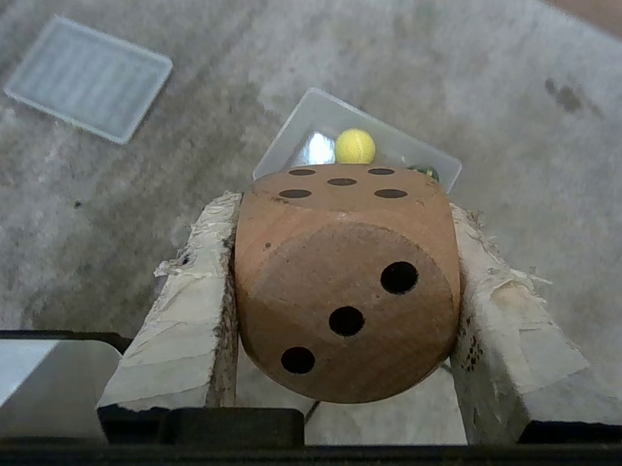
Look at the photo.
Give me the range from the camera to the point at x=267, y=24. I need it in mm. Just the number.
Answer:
776
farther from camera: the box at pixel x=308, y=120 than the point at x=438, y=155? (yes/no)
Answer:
Yes.
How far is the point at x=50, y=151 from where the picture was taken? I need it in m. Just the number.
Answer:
0.728
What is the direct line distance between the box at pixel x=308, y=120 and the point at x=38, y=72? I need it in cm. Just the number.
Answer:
52.0
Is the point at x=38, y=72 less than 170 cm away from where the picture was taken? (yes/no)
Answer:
Yes.
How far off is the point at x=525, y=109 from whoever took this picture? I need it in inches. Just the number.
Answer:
28.3
